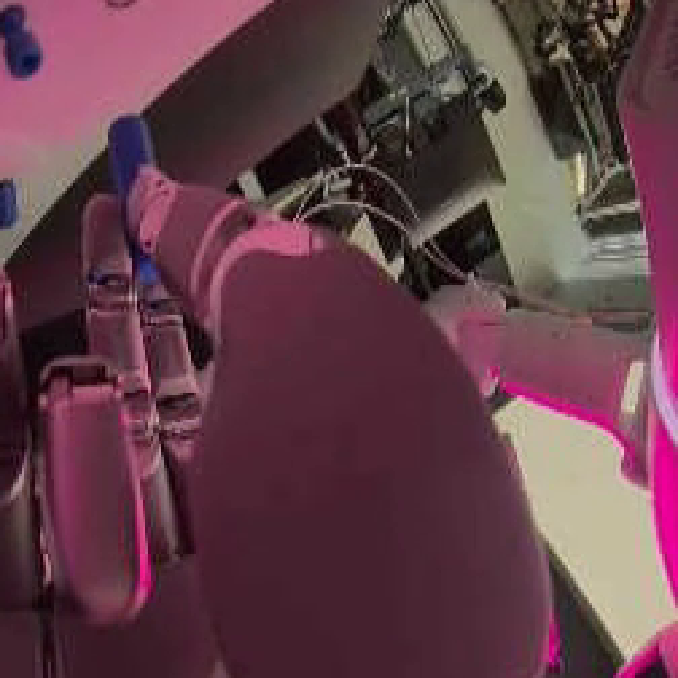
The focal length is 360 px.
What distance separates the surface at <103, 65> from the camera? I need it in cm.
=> 13.4 cm
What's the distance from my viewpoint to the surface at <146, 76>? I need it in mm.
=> 172 mm
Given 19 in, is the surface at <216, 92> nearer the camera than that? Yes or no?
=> yes
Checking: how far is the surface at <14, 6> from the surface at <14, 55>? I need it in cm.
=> 1.7 cm
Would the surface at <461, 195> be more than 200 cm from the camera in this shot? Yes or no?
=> no
